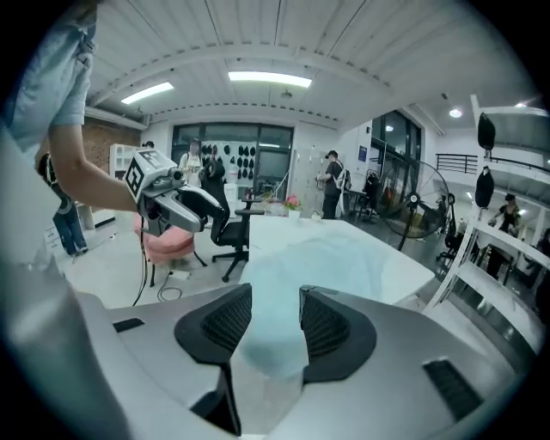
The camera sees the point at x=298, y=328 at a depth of 18.3 cm.
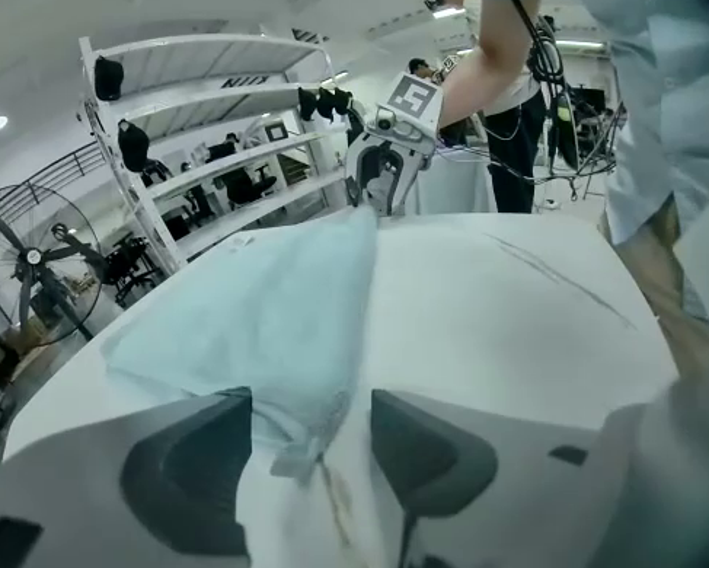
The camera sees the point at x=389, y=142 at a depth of 29.3 cm.
